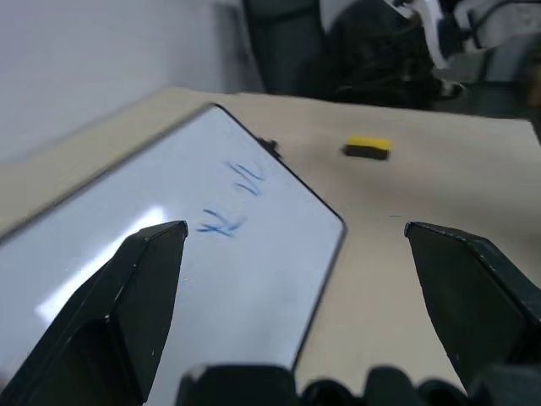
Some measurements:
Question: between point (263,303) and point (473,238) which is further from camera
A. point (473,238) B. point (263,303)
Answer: B.

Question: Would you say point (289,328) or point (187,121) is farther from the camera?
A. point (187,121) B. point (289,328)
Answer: A.

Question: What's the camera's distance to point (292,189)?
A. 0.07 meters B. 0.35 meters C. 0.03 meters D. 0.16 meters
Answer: B.

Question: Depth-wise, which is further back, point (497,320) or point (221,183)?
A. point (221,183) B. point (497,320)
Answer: A.

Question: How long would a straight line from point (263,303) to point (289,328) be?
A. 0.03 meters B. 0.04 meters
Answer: A.

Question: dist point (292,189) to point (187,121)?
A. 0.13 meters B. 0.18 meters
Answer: A.

